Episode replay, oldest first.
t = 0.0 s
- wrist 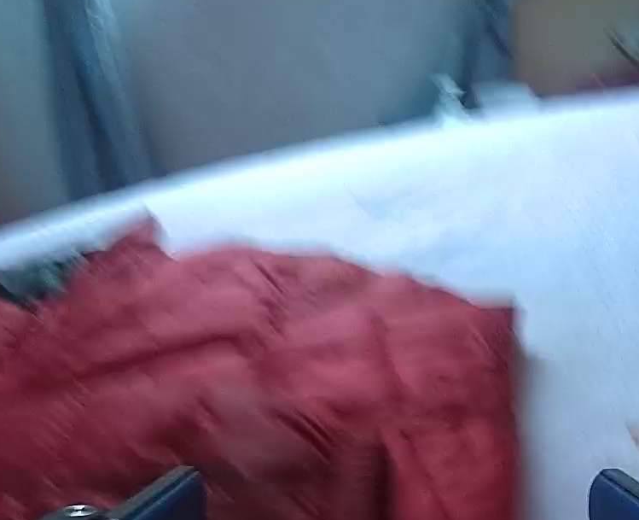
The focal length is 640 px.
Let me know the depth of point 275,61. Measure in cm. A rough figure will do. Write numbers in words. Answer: one hundred thirty-five centimetres
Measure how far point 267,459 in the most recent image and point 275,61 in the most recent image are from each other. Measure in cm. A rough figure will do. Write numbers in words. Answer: one hundred twenty-five centimetres
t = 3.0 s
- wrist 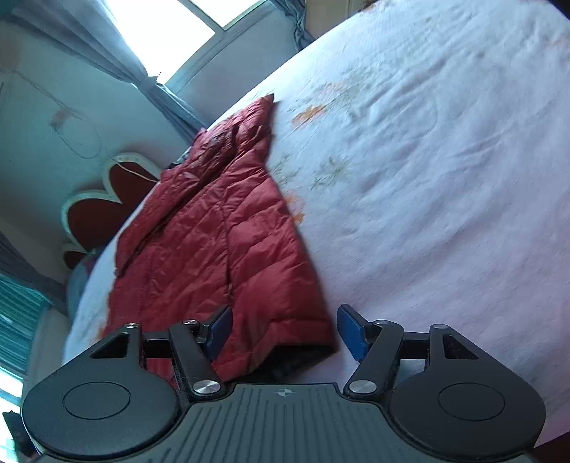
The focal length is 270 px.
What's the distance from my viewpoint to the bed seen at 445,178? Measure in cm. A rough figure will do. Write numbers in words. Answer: seventeen centimetres
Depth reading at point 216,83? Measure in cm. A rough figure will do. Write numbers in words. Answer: one hundred thirty-five centimetres
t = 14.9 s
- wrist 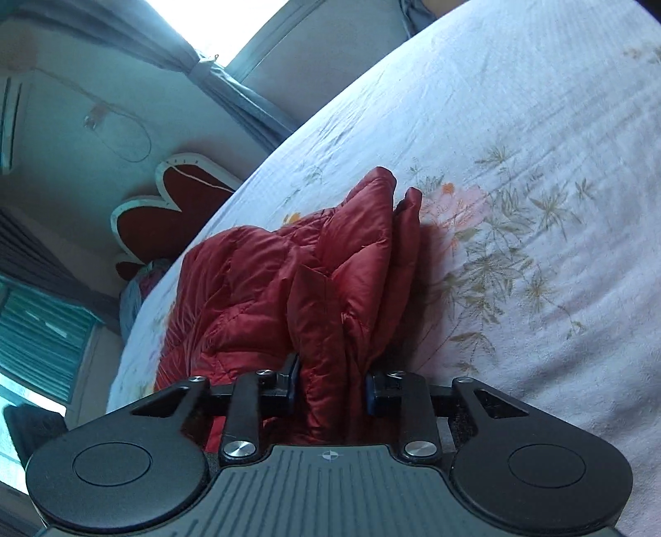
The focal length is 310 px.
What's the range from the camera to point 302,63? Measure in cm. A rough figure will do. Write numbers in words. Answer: one hundred nine centimetres
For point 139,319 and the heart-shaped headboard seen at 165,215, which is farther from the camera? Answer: the heart-shaped headboard seen at 165,215
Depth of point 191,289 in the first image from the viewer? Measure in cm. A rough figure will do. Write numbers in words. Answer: thirty-six centimetres
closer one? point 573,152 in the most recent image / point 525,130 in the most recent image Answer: point 573,152 in the most recent image
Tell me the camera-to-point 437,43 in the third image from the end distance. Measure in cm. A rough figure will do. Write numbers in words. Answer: one hundred thirty-six centimetres
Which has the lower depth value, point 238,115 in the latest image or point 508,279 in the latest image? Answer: point 508,279 in the latest image
